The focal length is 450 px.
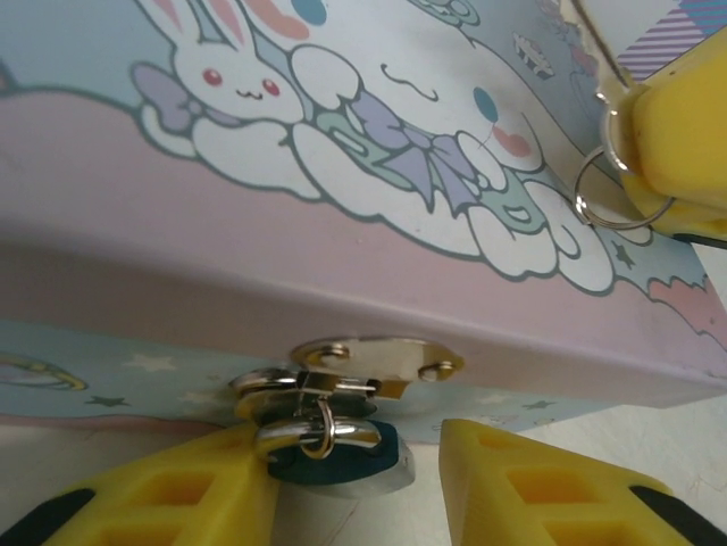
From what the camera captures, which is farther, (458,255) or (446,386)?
(446,386)

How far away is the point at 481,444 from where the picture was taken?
0.078 m

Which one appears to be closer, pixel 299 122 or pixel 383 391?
pixel 299 122

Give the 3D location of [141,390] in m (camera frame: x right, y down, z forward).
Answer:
(-0.036, 0.019, 0.073)

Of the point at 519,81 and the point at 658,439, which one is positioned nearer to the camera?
the point at 519,81

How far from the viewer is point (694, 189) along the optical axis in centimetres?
6.4

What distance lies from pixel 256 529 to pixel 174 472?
17mm

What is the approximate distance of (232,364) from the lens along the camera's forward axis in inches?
2.67

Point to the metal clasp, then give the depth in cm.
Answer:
(375, 361), 6.0 cm

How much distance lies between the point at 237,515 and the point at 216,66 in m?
0.060

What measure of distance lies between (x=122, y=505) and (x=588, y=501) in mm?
65

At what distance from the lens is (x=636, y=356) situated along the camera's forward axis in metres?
0.071

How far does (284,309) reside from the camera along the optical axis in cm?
4.7

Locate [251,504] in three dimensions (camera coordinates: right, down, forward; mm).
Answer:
(-17, 36, 70)

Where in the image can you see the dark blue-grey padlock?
[360, 468]

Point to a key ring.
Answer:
[608, 196]

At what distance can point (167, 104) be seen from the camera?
4.6 cm

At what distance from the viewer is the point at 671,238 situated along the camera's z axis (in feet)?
0.319

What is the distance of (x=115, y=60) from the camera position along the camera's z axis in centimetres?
4.5

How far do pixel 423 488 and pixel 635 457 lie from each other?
115 millimetres
